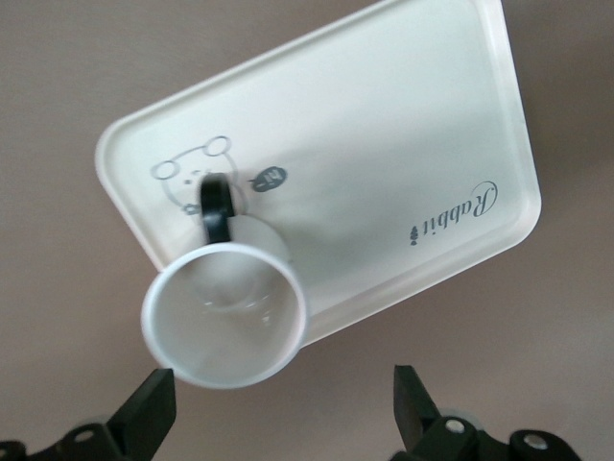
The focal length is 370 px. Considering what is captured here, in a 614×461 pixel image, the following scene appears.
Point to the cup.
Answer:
(227, 315)

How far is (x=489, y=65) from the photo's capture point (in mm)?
285

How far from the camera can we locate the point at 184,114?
0.853 ft

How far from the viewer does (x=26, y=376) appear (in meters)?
0.300

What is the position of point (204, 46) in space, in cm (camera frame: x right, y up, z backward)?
(-7.2, 12.8, -25.2)

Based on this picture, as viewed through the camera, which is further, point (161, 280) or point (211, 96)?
point (211, 96)

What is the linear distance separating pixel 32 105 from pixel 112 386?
22.7 centimetres

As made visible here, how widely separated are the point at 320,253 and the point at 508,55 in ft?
0.689

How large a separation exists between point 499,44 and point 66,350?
416mm

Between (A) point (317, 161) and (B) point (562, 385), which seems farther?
(B) point (562, 385)

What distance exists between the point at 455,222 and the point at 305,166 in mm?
140

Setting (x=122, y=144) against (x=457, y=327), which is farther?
(x=457, y=327)

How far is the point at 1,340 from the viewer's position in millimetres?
288

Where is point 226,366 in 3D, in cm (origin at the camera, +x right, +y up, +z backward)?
(-5.4, -8.5, -24.1)

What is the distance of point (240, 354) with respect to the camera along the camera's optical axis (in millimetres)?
252

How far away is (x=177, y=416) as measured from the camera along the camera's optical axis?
0.333 m

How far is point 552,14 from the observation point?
0.924 feet

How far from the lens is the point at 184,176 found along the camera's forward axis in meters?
0.272
